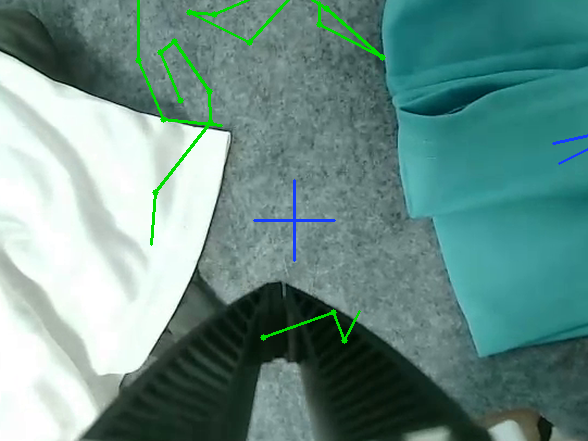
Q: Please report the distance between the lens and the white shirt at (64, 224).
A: I'd say 23.1 cm.
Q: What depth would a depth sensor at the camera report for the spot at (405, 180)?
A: Roughly 22.3 cm from the viewpoint.
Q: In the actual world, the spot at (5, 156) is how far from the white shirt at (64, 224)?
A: About 3.9 cm, straight-line.
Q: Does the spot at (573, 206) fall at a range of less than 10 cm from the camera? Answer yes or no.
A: No.
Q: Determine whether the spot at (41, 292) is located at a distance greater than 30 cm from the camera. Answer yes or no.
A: No.
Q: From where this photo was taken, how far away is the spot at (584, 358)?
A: The camera is 22.1 cm from the spot at (584, 358).
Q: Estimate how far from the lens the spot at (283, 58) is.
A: Close to 23.3 cm.
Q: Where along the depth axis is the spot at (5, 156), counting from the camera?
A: Looks like 22.6 cm.
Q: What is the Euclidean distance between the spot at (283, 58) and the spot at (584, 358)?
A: Estimated: 19.7 cm.
